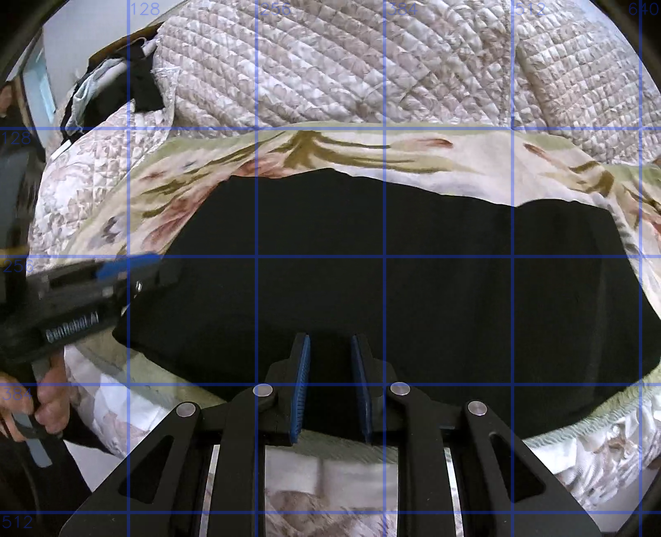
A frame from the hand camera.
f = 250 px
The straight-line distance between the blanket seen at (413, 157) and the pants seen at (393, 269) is 0.206 m.
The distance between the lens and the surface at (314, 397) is 0.117 m.
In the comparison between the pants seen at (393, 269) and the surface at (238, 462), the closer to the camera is the surface at (238, 462).
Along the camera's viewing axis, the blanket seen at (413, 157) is 0.285 m out.
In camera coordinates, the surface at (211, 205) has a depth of 0.227 m.
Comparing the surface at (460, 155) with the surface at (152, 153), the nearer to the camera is the surface at (460, 155).
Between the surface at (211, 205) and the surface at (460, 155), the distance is 0.311 m.
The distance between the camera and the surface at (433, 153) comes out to 0.287 m.
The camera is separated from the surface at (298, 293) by 0.154 m.
